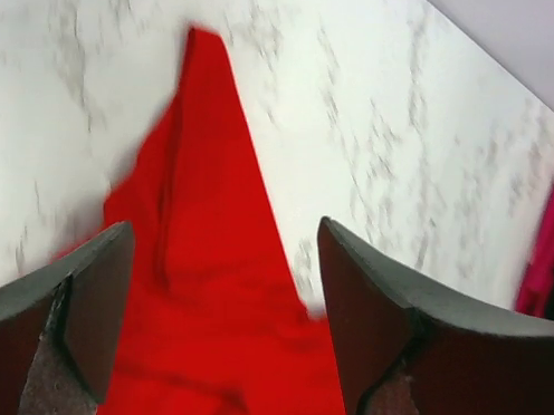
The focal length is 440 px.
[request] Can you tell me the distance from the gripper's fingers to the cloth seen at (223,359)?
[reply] 196 millimetres
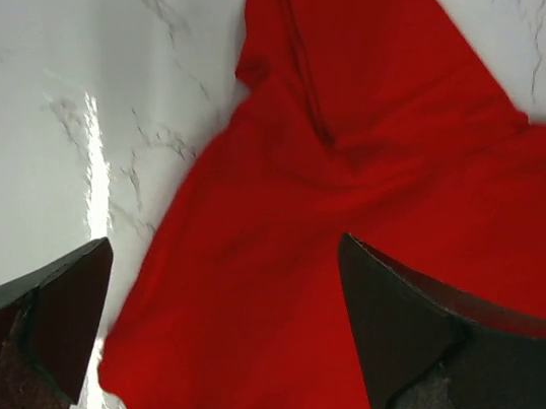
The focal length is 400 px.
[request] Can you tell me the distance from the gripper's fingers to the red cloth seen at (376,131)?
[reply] 128 millimetres
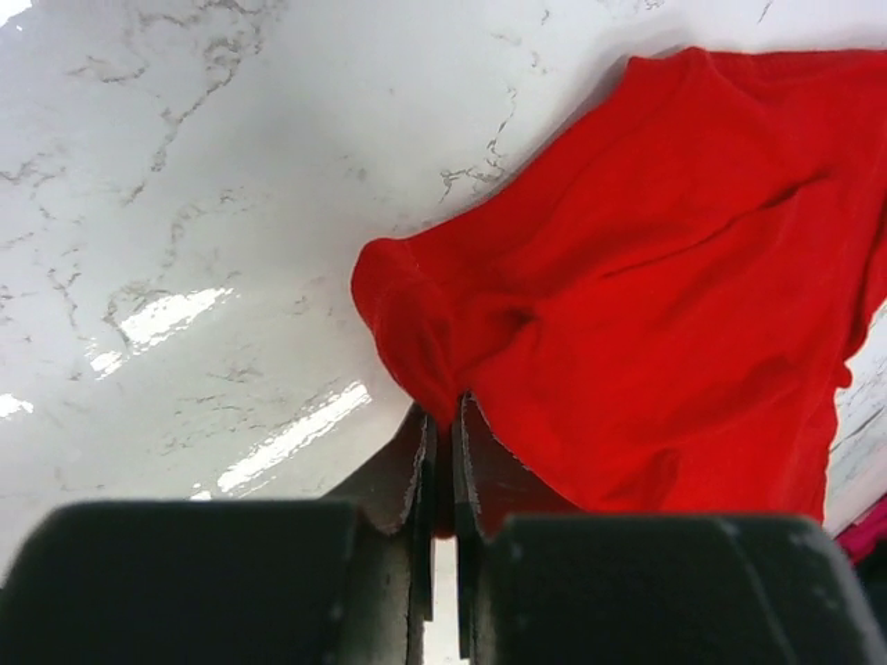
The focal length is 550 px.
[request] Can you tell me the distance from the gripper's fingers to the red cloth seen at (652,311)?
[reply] 138 millimetres
